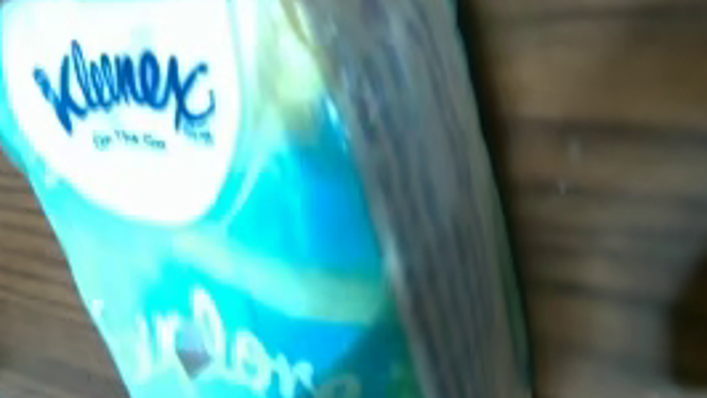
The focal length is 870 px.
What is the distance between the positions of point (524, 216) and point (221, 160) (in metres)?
0.04

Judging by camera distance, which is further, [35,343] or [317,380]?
[35,343]

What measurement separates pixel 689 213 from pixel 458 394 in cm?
3.1

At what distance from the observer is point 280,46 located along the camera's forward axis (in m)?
0.08

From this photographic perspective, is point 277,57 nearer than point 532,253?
Yes

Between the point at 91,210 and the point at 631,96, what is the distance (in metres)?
0.06

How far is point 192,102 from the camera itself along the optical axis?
8.3cm

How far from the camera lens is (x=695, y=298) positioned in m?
0.09

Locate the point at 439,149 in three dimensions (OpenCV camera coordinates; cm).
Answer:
(0.9, -0.5, 8.8)

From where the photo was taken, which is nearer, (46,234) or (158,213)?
(158,213)

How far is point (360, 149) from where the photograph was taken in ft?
0.26

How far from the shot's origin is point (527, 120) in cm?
9.4

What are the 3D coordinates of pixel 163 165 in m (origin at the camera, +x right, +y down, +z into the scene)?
(-0.019, -0.003, 0.090)

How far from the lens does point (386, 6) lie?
0.08 meters

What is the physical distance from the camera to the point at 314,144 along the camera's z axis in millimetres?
78

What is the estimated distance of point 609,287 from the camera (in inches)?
3.85

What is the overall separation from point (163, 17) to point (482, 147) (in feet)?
0.12

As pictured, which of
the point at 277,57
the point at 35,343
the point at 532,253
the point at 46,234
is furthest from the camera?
the point at 35,343

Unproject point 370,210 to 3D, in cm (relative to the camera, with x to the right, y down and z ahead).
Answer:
(0.2, 0.1, 8.1)

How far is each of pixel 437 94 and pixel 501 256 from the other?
0.077 feet

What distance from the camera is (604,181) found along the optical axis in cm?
9.1

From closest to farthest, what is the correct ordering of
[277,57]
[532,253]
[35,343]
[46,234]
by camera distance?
1. [277,57]
2. [532,253]
3. [46,234]
4. [35,343]

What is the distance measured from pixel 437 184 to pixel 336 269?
0.01 metres
